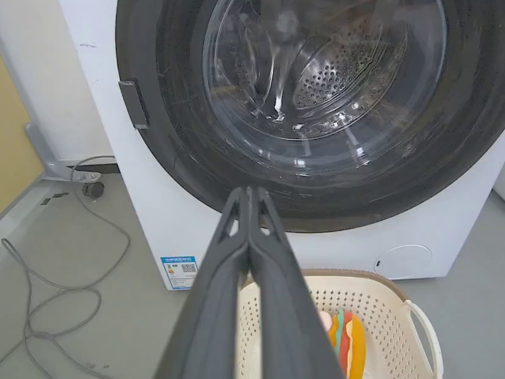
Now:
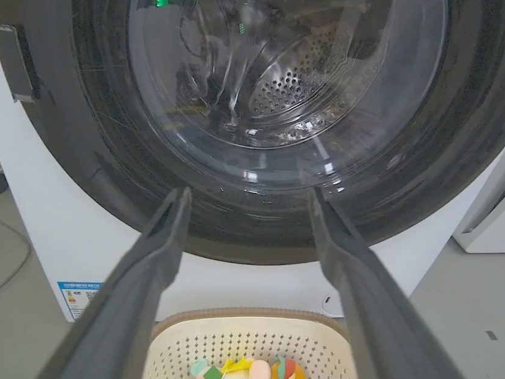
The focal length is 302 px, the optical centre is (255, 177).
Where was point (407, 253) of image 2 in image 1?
[445, 218]
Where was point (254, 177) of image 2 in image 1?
[302, 163]
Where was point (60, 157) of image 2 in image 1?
[164, 164]
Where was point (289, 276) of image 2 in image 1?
[341, 244]
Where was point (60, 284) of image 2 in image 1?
[162, 259]
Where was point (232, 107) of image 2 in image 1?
[278, 106]
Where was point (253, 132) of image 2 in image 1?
[298, 127]
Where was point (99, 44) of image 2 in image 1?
[184, 82]
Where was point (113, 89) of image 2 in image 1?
[195, 112]
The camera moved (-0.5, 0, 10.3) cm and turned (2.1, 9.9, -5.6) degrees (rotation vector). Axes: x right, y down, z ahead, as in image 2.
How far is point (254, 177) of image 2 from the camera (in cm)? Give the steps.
Match in image 1: (302, 163)
Lens distortion: small
With the camera's turn undone = (302, 163) rotated by (-2.1, -9.9, 5.6) degrees = (250, 176)
Parallax in x = 250 − 254 = -4 px, too small to triangulate
Estimated depth ≈ 38.4 cm
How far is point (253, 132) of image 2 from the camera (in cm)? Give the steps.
Match in image 1: (298, 127)
Lens distortion: small
With the camera's turn undone = (298, 127) rotated by (-2.1, -9.9, 5.6) degrees = (250, 141)
Parallax in y = 141 − 132 = 9 px, too small to triangulate
Estimated depth ≈ 37.4 cm
